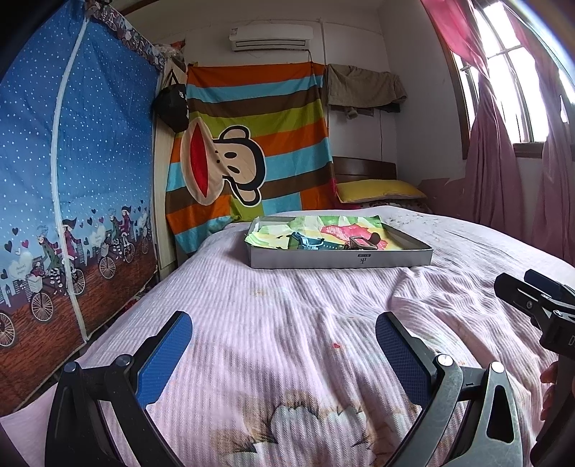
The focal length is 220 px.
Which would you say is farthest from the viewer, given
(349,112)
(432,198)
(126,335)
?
(349,112)

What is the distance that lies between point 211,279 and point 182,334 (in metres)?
0.179

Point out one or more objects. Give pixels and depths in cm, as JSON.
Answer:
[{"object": "bed", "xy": [288, 316], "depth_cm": 21.1}]

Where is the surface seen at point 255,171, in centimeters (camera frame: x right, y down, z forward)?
(-22.0, -61.2, 162.7)

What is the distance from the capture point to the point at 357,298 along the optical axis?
0.273 meters

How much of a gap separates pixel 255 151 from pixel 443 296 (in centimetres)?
169.0

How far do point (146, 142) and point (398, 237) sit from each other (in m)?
1.294

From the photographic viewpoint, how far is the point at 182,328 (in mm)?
96

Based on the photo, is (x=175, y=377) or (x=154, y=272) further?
(x=154, y=272)

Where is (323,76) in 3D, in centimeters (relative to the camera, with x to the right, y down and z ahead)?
(36.5, -162.5, 157.0)

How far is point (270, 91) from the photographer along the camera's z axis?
1.568m

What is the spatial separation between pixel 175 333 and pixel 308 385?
0.311 feet

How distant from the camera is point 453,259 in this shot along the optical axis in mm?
346

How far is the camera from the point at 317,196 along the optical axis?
1612 mm

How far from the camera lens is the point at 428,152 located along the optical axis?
1363 millimetres

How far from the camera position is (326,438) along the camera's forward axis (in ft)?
0.305

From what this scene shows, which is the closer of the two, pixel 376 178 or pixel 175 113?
pixel 175 113

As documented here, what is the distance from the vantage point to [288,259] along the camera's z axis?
1.110 ft
